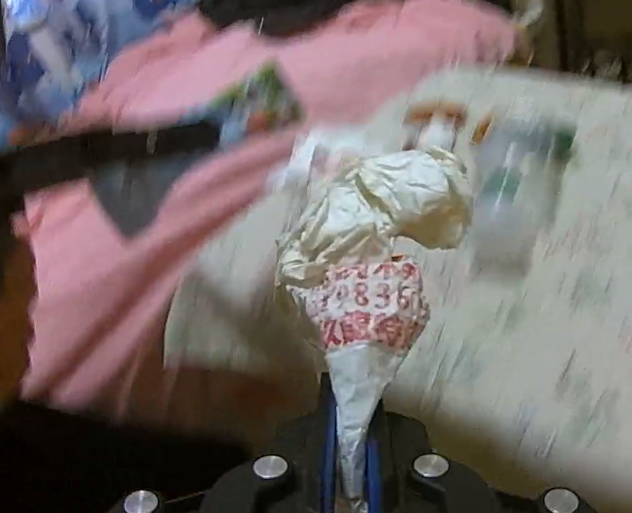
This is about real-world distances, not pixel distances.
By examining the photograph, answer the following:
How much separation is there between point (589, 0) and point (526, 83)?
1.38 m

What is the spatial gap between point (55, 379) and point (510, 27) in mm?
947

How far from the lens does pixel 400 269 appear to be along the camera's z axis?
11.0 centimetres

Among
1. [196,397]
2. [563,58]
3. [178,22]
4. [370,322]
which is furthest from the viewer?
[178,22]

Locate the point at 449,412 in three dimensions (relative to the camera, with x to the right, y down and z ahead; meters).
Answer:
(0.069, 0.081, 0.198)

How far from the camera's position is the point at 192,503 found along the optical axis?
0.236 ft

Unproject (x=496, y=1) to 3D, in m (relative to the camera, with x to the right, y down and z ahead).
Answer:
(0.449, -0.676, 0.861)

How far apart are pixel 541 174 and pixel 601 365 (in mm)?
201

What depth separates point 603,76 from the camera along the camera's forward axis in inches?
44.97

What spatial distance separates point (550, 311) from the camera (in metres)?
0.21

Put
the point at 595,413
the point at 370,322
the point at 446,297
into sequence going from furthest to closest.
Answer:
the point at 446,297 > the point at 595,413 > the point at 370,322

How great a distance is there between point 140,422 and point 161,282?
13.4 cm

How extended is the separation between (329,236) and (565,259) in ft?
0.67

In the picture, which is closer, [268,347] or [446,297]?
[446,297]

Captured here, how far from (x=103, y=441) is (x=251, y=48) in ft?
2.28

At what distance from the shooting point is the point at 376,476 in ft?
0.26

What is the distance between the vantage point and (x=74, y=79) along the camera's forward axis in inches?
47.16

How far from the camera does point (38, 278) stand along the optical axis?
0.36 meters

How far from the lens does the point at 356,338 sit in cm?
10.4

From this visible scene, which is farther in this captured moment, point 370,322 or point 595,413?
point 595,413

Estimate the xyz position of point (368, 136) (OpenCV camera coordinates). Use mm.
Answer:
(56, -135, 450)

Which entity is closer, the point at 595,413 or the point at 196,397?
the point at 595,413

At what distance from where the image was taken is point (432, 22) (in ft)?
2.23
